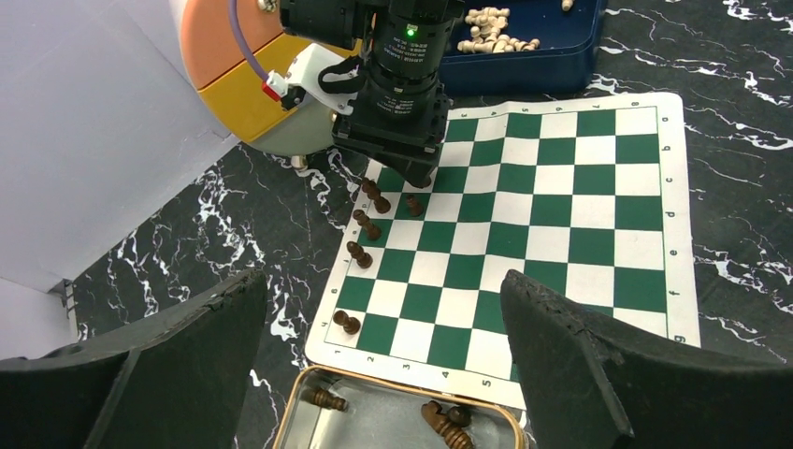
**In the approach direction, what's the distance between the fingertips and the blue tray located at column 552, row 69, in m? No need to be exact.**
Approximately 0.34 m

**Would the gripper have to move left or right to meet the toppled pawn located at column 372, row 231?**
Left

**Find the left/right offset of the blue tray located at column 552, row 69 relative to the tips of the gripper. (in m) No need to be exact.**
Right 0.18 m

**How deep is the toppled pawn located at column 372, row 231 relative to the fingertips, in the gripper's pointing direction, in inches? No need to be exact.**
Approximately 8 in

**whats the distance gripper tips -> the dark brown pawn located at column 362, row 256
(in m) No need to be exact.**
Approximately 0.28 m

